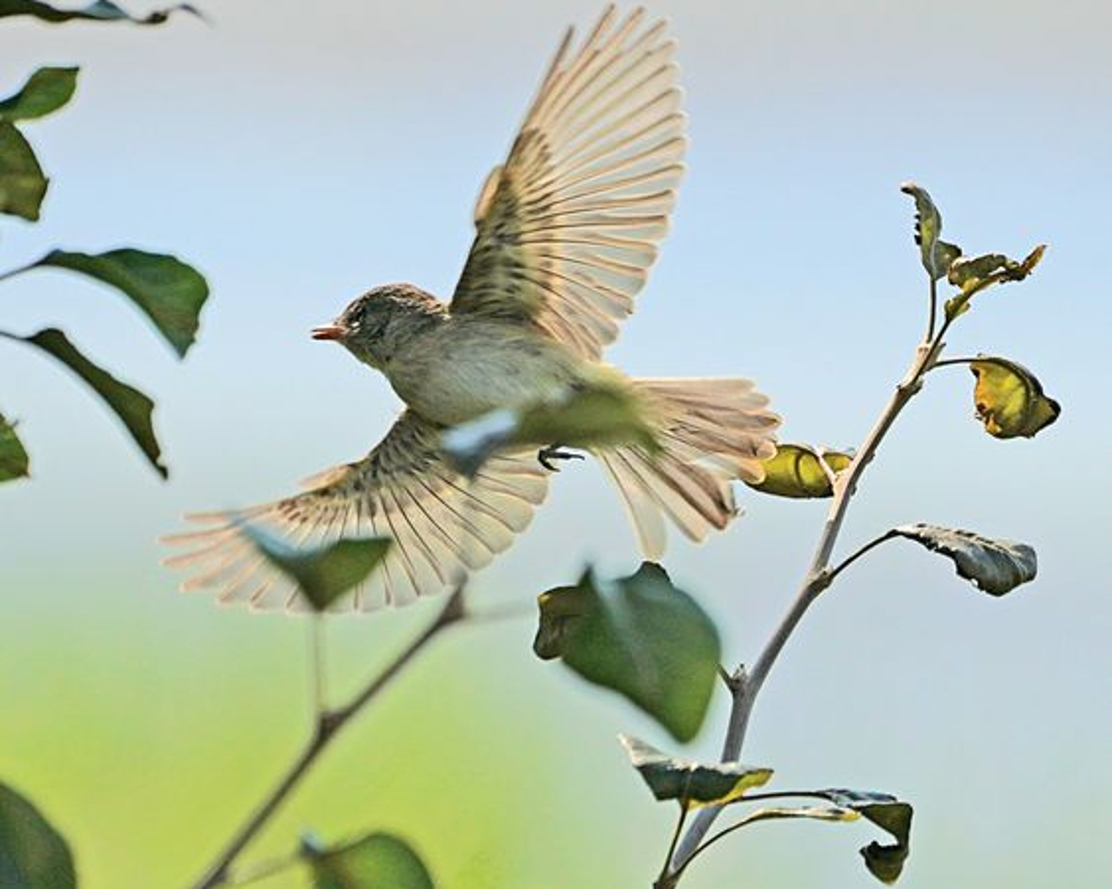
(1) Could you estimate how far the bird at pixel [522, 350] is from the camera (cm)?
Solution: 75.8
